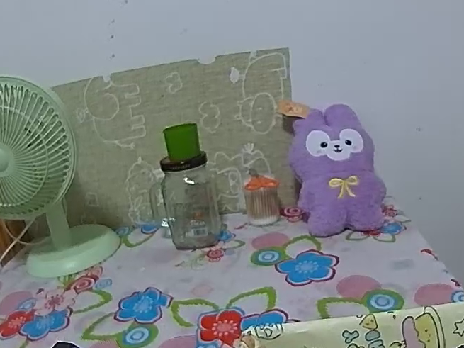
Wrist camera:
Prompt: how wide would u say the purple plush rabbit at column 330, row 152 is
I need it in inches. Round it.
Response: 5 inches

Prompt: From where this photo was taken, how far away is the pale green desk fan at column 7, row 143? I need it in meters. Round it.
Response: 0.50 meters

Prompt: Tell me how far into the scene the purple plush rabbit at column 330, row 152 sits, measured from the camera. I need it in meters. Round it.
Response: 0.66 meters

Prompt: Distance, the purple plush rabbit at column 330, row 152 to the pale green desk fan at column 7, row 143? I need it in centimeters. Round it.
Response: 47 centimeters

